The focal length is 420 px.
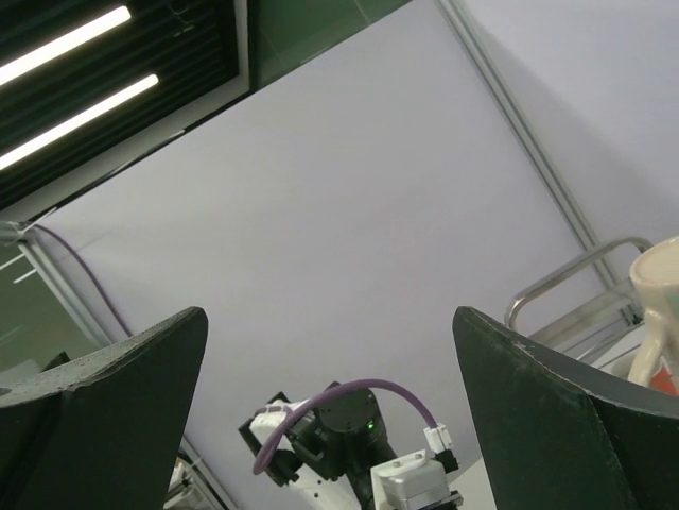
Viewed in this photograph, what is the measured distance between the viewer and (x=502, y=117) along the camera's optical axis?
95.8 cm

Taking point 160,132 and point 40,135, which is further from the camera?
point 160,132

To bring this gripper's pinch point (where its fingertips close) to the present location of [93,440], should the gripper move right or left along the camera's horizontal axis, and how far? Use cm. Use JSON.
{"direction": "left", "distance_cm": 4.4}

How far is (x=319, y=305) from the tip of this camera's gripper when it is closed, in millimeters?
754

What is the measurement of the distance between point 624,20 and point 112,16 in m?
2.150

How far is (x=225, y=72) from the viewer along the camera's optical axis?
3.075 m

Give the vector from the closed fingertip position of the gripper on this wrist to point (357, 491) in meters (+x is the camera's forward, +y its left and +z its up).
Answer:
(0.256, -0.021, -0.208)

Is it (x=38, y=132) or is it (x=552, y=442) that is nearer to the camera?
(x=552, y=442)

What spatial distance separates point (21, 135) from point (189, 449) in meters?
2.441

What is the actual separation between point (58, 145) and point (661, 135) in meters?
3.138

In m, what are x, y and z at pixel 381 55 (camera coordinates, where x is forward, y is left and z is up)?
(0.904, -0.092, 0.443)

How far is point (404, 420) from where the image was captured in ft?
3.077

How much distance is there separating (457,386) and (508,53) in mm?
739

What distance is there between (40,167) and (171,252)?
2626mm

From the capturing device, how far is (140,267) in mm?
830

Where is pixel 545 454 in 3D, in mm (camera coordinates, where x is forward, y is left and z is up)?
(85, -43, -40)

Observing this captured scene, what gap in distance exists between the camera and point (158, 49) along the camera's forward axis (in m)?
2.415

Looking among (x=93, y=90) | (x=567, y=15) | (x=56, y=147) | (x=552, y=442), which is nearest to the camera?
(x=552, y=442)

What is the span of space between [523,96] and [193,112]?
2845 mm

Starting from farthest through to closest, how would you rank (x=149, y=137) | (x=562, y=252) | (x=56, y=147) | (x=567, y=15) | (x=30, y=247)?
1. (x=149, y=137)
2. (x=56, y=147)
3. (x=562, y=252)
4. (x=30, y=247)
5. (x=567, y=15)

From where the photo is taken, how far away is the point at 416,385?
0.942 m

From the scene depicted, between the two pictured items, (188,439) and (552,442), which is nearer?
(552,442)

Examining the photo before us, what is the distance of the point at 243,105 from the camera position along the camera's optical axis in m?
0.858

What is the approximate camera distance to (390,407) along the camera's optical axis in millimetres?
932

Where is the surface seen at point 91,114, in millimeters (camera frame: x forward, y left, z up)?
(2581, 1554, 905)

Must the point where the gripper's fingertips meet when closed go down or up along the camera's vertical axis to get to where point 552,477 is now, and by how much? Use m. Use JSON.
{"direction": "down", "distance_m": 0.024}

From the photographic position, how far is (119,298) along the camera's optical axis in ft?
2.704
